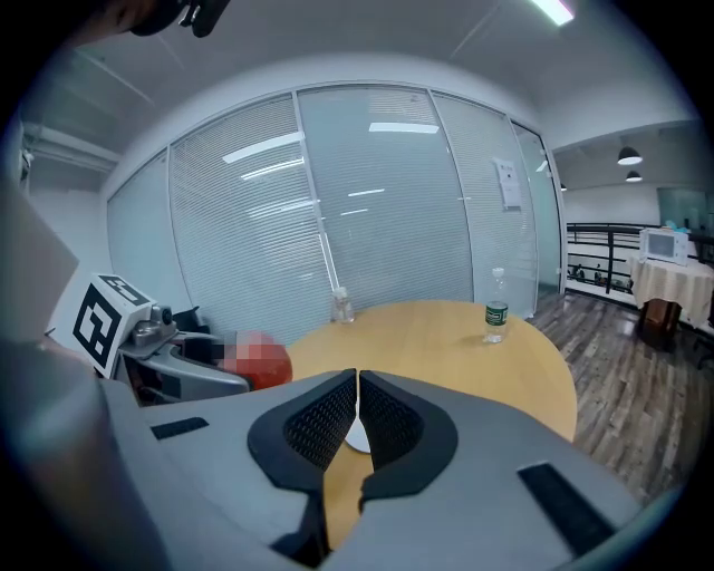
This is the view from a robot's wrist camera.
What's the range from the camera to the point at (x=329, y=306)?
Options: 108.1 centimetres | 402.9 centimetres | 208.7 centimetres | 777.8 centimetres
108.1 centimetres
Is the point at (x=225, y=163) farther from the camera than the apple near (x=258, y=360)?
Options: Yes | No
Yes
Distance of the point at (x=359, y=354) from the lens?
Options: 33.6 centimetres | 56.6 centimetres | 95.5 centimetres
56.6 centimetres
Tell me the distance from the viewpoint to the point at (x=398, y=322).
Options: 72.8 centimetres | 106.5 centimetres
72.8 centimetres
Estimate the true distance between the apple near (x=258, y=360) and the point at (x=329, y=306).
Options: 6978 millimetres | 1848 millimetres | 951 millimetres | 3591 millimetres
951 millimetres
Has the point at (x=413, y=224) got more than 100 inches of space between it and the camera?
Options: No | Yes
No
